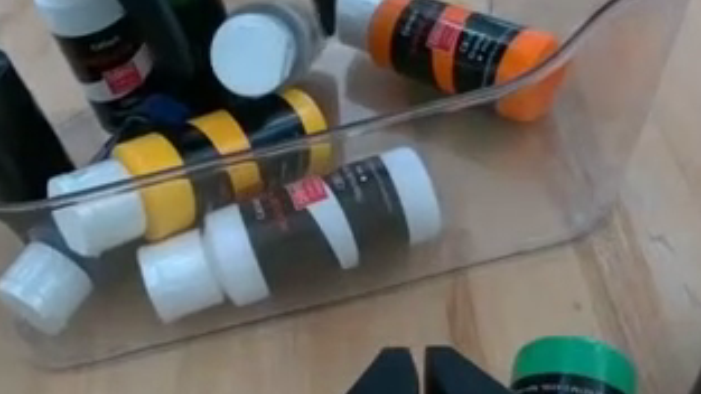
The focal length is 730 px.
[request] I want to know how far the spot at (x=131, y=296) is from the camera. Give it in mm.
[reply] 242 millimetres
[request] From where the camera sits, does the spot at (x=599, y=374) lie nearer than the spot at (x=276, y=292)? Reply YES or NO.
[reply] YES
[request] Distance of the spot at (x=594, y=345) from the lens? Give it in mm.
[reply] 196 millimetres
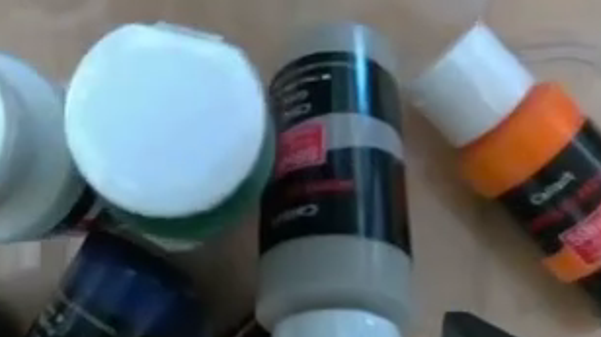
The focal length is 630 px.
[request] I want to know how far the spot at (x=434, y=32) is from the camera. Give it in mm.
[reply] 191 millimetres
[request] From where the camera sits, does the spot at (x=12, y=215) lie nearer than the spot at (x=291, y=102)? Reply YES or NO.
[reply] YES
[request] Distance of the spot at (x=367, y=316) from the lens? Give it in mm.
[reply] 116 millimetres
